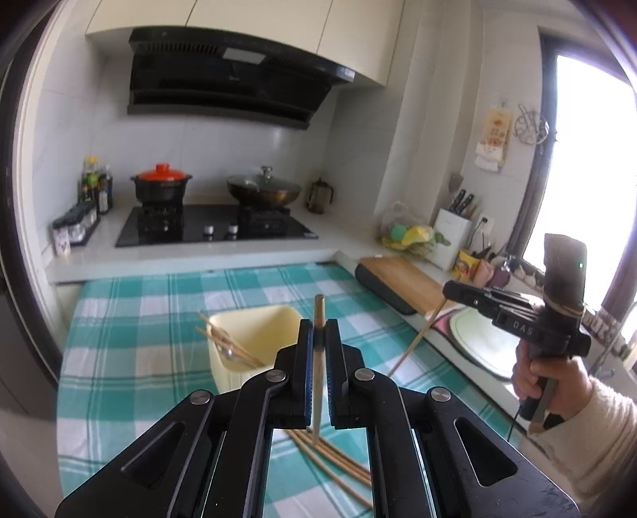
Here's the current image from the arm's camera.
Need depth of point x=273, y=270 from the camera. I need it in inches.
30.2
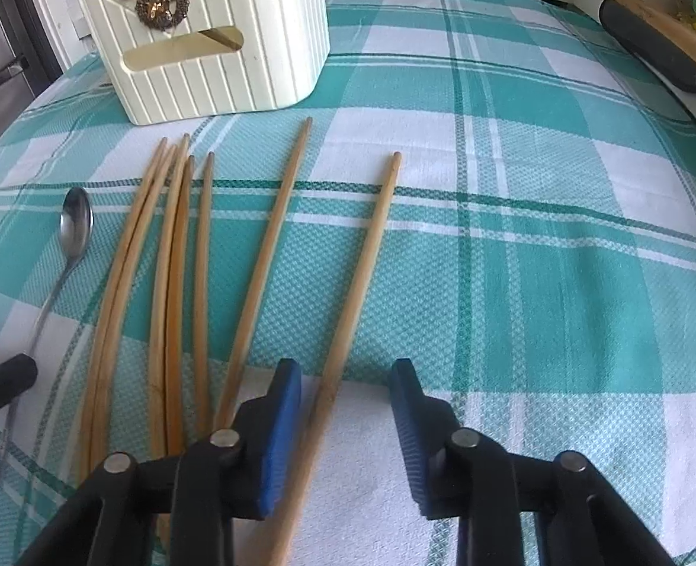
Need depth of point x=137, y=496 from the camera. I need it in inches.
2.3
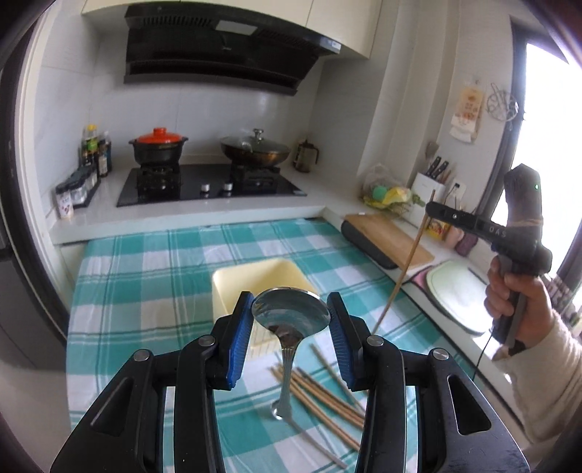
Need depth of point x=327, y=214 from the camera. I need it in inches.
34.4
